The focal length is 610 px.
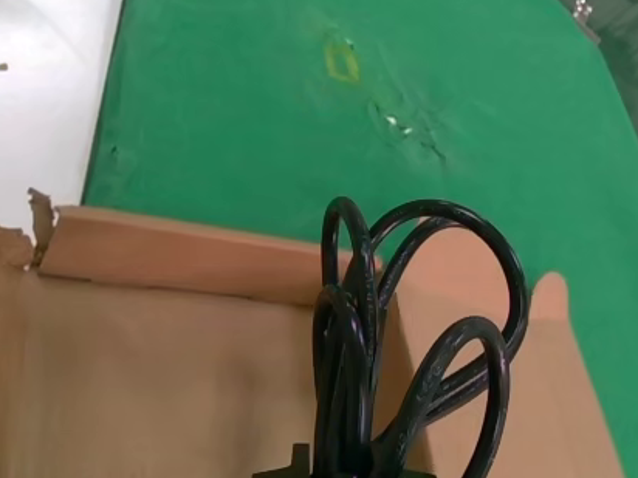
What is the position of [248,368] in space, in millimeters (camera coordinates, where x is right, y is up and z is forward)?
(-38, -69, 322)

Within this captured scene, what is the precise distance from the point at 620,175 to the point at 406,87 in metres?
0.289

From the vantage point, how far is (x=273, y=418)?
31.6 cm

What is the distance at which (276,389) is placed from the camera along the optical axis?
12.81 inches

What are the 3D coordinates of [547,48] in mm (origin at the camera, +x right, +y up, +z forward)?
(269, 225, 724)

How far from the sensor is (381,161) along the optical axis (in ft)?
1.538

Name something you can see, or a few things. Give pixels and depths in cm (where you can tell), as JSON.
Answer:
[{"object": "bare box floor", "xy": [143, 399], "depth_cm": 28.4}, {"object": "cord", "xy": [420, 291]}]

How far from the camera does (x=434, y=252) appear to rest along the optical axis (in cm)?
37.5

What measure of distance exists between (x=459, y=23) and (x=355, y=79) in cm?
20.7

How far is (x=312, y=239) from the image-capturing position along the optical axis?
39.5 centimetres

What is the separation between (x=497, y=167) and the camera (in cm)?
54.9

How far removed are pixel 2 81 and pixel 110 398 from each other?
19.3 cm

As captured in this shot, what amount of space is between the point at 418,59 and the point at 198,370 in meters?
0.382

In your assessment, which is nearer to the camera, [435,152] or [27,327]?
[27,327]

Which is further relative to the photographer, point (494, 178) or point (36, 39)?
point (494, 178)

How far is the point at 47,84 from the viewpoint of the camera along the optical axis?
1.152 feet

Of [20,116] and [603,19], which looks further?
[603,19]

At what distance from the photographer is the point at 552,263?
523 mm
